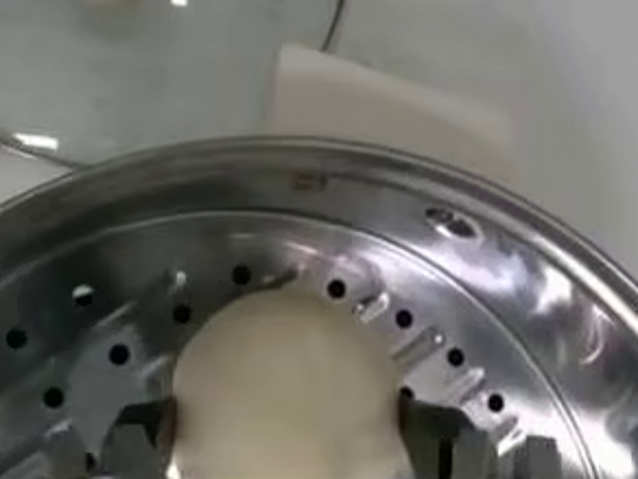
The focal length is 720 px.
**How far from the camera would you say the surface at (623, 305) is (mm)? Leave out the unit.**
204

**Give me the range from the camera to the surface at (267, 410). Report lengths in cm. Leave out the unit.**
22.5

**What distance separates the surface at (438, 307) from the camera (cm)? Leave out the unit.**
25.4

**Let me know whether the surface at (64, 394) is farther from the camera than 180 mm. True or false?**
true

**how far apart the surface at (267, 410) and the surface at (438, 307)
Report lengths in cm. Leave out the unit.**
7.1

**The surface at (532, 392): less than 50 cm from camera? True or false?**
true

